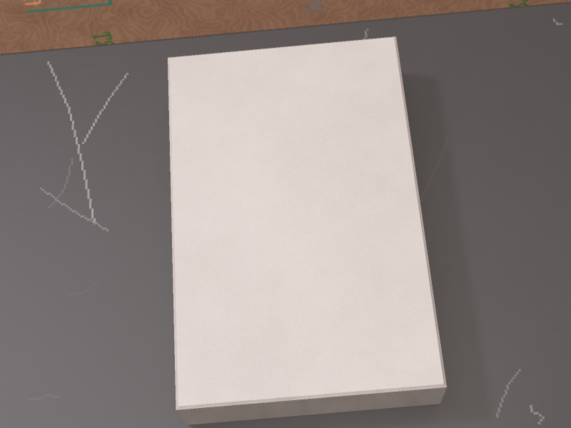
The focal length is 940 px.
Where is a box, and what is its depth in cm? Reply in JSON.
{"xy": [297, 235], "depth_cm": 27.3}
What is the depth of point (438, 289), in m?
0.287
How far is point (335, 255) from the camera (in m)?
0.270
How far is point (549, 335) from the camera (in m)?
0.279
